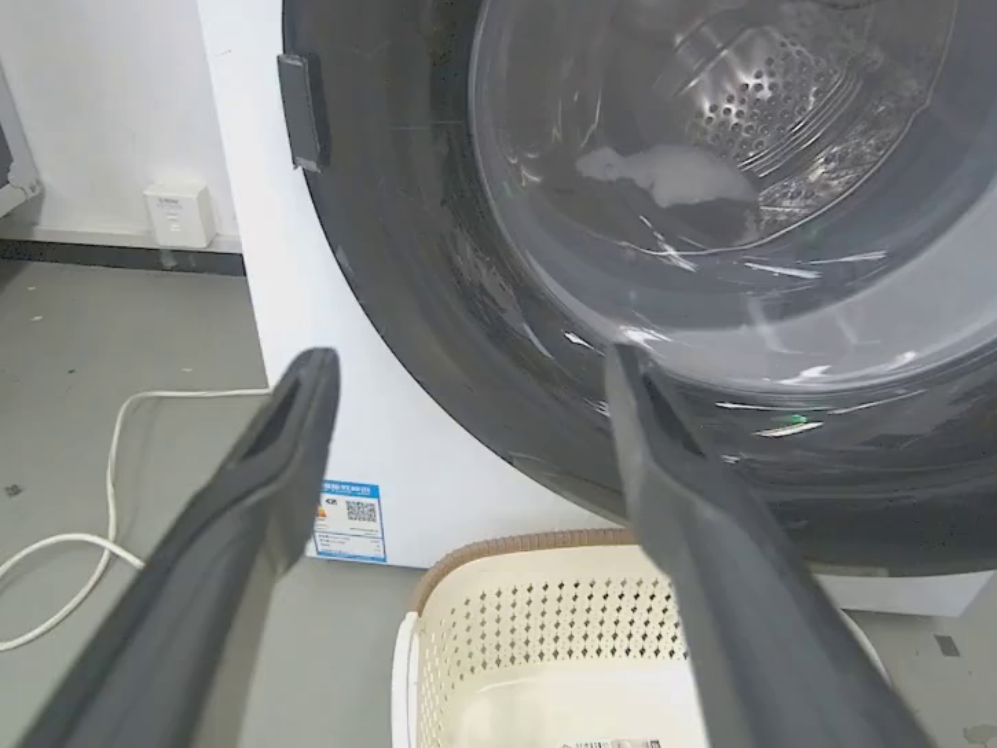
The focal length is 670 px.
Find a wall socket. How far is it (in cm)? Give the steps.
Pixel: (182, 208)
Edges: (177, 182), (183, 248)
Size in the image = sqrt((183 - 177)**2 + (248 - 182)**2) = 66 px
True size ~ 11.1 cm
Distance = focal length * true size / size in the image = 670 * 11.1 / 66 = 112.7 cm
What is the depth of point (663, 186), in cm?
43.2
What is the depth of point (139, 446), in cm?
81.6
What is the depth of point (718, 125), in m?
0.407
